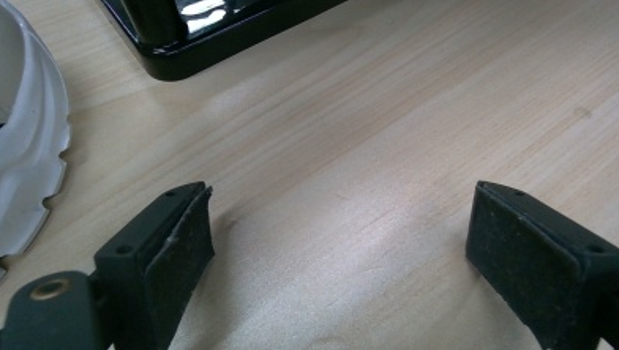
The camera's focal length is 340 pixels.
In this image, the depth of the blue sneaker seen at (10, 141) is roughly 9 centimeters.
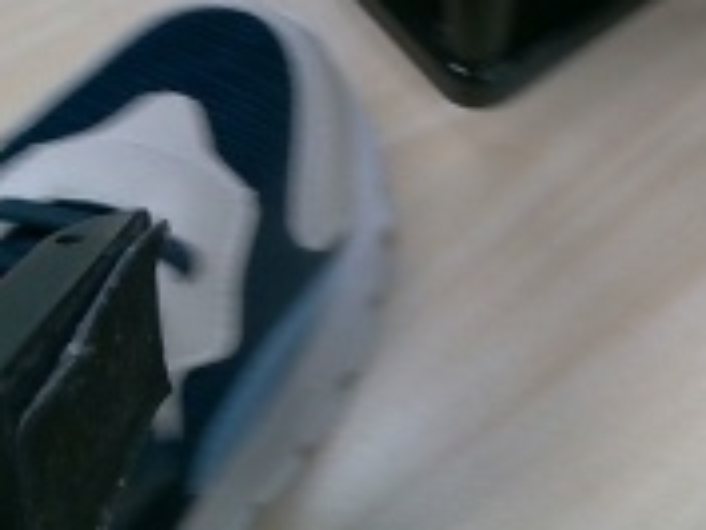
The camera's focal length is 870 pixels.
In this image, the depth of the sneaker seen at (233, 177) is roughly 17 centimeters.
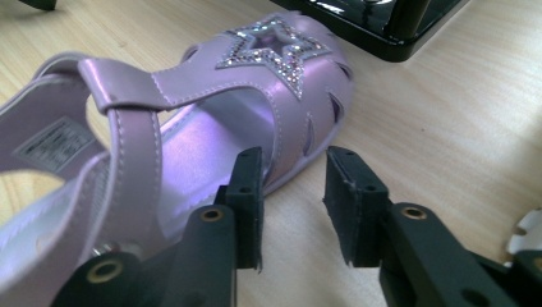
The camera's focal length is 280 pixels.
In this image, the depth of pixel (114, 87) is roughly 7 centimeters.
